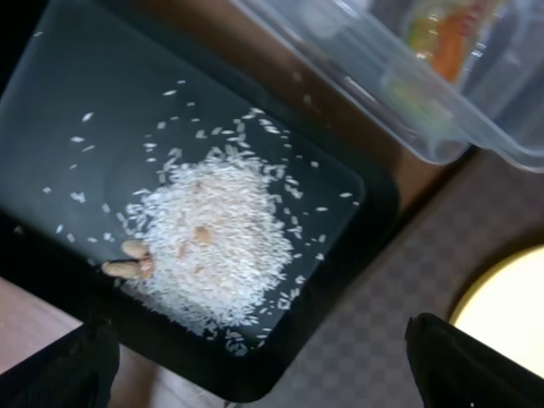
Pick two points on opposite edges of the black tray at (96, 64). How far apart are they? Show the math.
Physical size ≈ 19.1 cm
Edge pixels: (73, 315), (215, 59)
Apparent size = √((215 − 73)² + (315 − 59)²) = 293 px
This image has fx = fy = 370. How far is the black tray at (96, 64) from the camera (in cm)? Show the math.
Distance = focal length × physical size ÷ apparent size = 370 × 19.1 ÷ 293 = 24.1 cm
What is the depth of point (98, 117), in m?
0.250
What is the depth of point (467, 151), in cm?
25.9
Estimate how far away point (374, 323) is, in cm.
28.3
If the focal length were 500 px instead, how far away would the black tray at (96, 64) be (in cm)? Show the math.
Distance = focal length × physical size ÷ apparent size = 500 × 19.1 ÷ 293 = 32.6 cm
